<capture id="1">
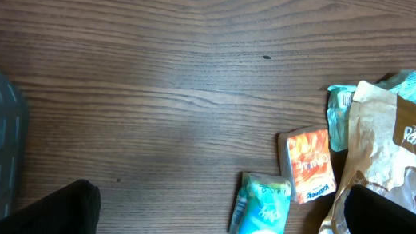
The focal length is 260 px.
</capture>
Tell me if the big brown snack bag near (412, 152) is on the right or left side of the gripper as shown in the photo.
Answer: right
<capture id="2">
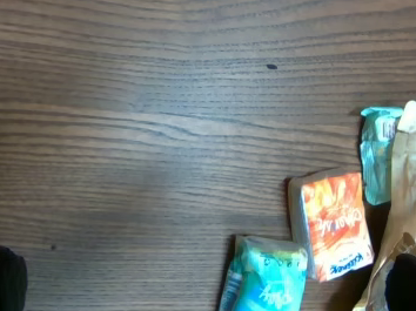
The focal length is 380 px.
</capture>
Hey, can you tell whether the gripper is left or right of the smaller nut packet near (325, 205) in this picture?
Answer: left
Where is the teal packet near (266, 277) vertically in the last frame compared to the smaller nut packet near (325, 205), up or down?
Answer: down
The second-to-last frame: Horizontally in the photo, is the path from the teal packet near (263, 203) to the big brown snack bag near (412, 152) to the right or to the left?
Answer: right
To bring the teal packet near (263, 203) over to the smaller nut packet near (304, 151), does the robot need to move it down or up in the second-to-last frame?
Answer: up
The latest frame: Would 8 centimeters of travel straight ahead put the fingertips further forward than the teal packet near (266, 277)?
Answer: no
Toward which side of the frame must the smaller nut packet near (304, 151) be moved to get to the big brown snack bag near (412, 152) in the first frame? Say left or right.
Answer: right
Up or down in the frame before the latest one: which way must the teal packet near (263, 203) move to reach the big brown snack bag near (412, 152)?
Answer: up
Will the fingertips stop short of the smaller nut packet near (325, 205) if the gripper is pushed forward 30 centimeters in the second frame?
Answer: no
